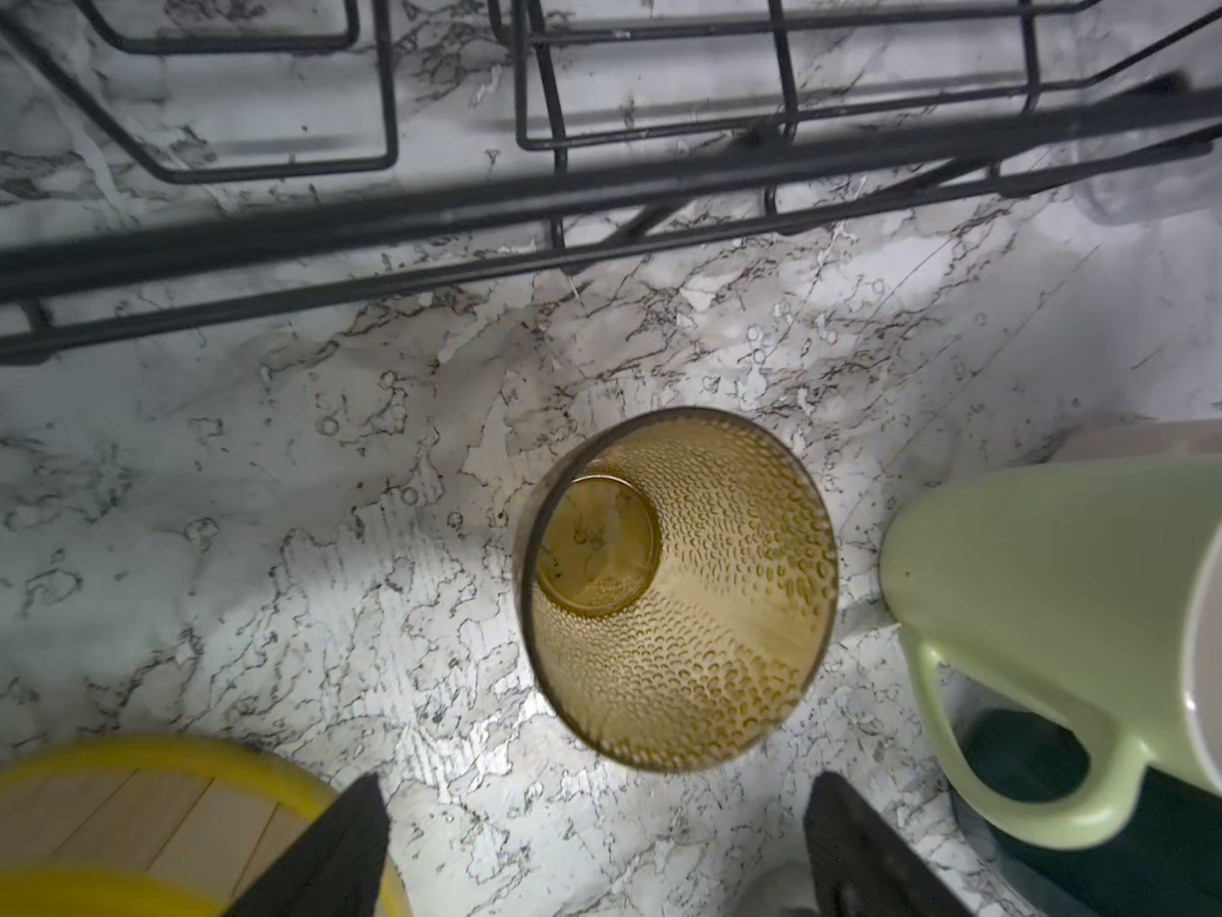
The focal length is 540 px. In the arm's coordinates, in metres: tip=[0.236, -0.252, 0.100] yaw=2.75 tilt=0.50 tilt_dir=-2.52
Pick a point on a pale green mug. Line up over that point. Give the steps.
Pale green mug: pixel (1131, 591)
Where the gripper would land: (507, 644)
Offset right in the image ≈ 0.141 m
Offset up in the image ≈ 0.027 m
Image right, in the arm's axes = (cos(yaw), sin(yaw)) = (cos(2.75), sin(2.75)) = (-0.924, 0.382)
Image up, in the arm's axes = (-sin(yaw), cos(yaw)) = (-0.382, -0.924)
Move = offset right × image right + offset up × image up = 0.141 × (-0.924, 0.382) + 0.027 × (-0.382, -0.924) = (-0.141, 0.029) m
New position = tip + move = (0.236, -0.252) + (-0.141, 0.029) = (0.095, -0.223) m
Distance to move = √((-0.141)² + 0.029²) = 0.144 m
Already lined up (within 0.02 m)? 0.144 ≥ 0.02, so no
